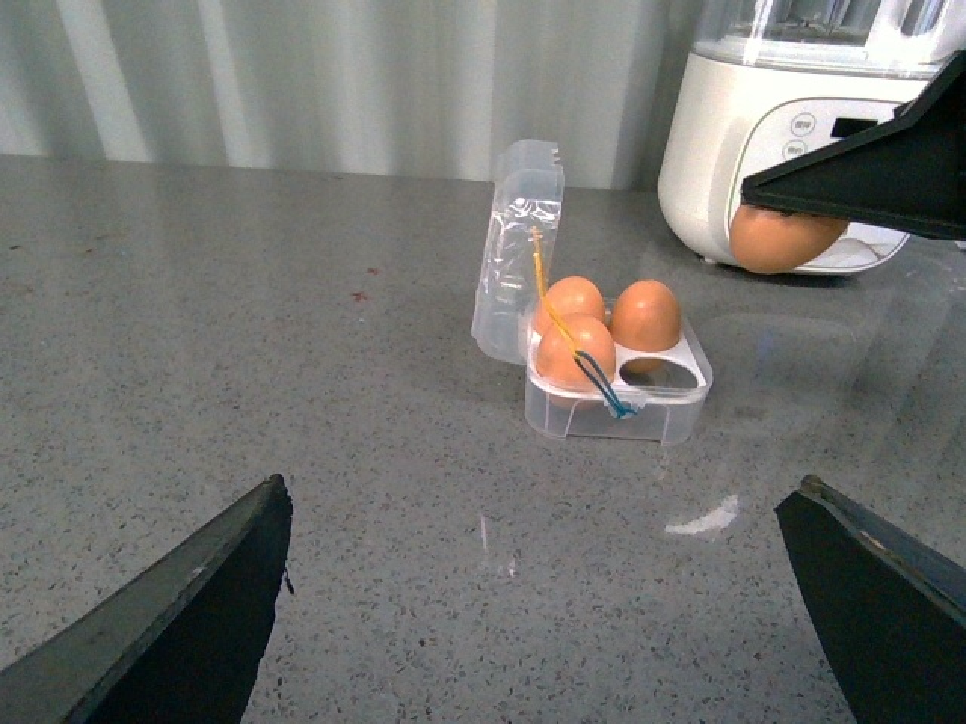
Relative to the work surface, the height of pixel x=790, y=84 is 157 mm.
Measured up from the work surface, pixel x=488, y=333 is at 51 mm.
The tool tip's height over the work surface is 132 mm.
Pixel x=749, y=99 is 144 mm above the work surface.
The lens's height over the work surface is 204 mm.
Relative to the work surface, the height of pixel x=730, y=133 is 118 mm.
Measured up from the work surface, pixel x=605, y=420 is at 15 mm.
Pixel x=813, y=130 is 129 mm above the work surface.
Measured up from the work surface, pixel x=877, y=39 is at 187 mm.
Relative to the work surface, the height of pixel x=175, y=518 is 0 mm.
